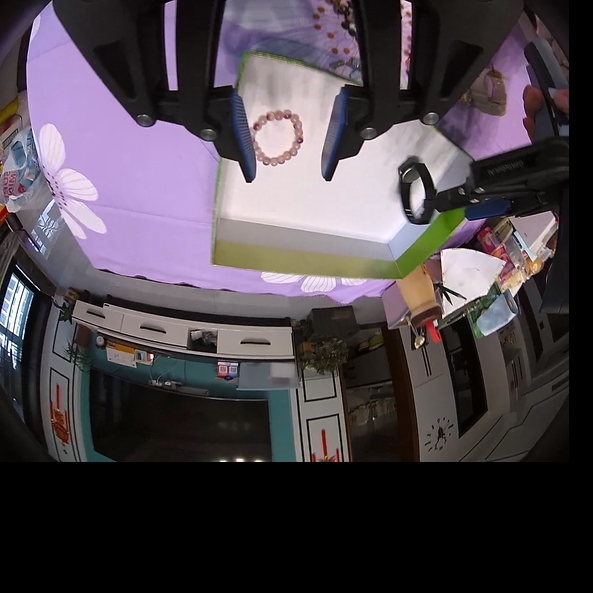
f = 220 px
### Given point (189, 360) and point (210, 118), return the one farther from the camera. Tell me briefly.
Point (189, 360), by depth.

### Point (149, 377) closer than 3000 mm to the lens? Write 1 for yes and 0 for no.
1

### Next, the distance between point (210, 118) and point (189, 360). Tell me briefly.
approx 2009 mm

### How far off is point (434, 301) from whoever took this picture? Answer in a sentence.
I'd say 314 mm.

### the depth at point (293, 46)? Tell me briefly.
135 mm from the camera.

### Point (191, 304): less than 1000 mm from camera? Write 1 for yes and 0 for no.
0

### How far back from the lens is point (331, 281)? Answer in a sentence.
Point (331, 281) sits about 433 mm away.

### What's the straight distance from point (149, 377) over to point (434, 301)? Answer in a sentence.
I'd say 2125 mm.

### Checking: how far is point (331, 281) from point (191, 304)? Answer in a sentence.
The distance is about 1459 mm.

